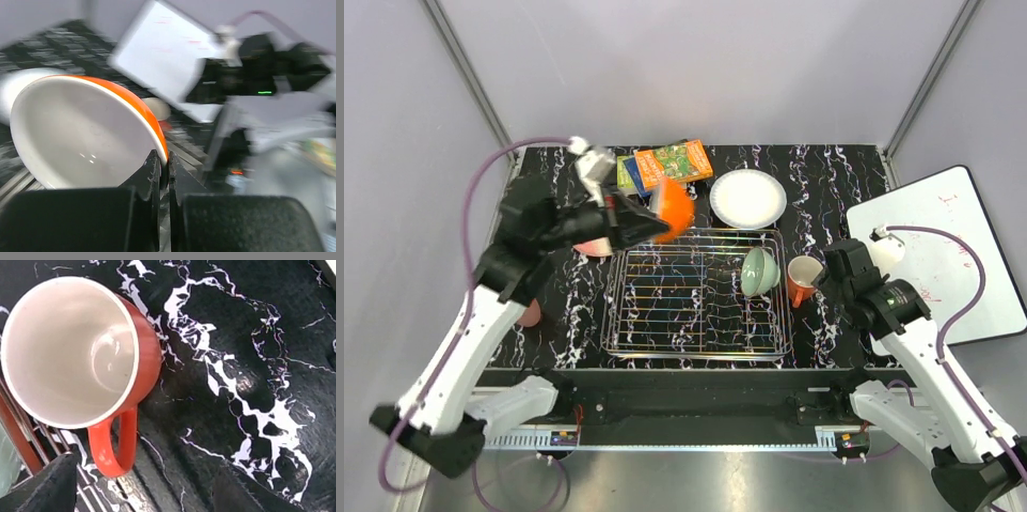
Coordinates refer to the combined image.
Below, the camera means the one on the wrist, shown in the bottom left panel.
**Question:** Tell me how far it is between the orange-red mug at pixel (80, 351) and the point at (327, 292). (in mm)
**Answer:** Roughly 179 millimeters.

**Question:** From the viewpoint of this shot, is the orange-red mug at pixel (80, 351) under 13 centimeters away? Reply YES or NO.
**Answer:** NO

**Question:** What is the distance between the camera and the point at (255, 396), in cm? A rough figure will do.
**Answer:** Depth: 31 centimeters.

